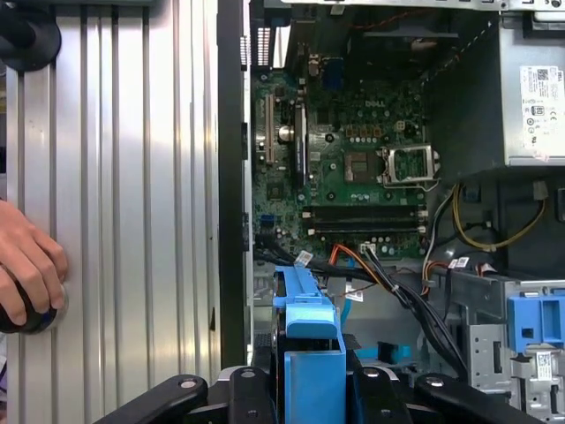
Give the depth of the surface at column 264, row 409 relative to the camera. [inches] Roughly 3.5 inches from the viewpoint.
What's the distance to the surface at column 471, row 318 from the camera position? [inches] 14.0 inches from the camera.
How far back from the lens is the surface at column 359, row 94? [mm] The camera is 455 millimetres from the surface at column 359, row 94.
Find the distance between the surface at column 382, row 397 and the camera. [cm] It's about 9.5 centimetres away.
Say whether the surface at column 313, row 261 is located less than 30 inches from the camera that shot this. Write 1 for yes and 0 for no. 1
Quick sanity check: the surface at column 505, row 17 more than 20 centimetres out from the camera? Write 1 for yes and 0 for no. 1
